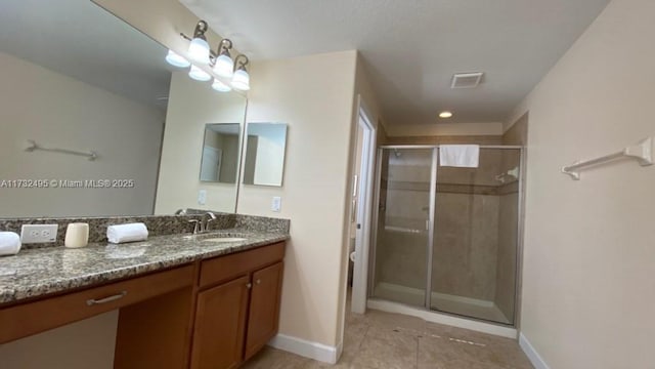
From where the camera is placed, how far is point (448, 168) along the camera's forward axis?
361cm

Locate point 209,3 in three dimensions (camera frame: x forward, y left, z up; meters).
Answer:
(1.71, 0.73, 1.12)

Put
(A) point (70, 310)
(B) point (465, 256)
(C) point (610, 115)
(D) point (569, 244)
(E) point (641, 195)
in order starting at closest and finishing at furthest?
(A) point (70, 310), (E) point (641, 195), (C) point (610, 115), (D) point (569, 244), (B) point (465, 256)

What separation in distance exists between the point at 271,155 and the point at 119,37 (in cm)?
117

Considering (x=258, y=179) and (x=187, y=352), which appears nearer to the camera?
(x=187, y=352)

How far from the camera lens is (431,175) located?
3.34 meters

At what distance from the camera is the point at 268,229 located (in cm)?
219

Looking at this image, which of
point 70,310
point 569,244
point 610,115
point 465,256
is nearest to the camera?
point 70,310

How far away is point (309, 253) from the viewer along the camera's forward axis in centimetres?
209

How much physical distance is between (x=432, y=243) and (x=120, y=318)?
2948 mm

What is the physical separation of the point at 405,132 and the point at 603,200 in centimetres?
269

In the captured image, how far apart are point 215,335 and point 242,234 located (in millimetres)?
727

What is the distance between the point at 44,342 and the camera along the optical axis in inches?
47.3

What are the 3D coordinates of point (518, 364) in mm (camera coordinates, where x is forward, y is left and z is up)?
(2154, -1497, -1408)

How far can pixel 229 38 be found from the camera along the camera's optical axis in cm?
207

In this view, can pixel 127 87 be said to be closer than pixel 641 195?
No

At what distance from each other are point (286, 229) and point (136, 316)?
1.04 meters

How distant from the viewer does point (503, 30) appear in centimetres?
175

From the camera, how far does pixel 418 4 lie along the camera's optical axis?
1.57 m

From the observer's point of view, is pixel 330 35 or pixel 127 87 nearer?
pixel 127 87

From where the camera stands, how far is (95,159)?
1.41 metres

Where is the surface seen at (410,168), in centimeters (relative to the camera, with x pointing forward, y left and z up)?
(365, -111, 21)

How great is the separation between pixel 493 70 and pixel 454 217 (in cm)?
198
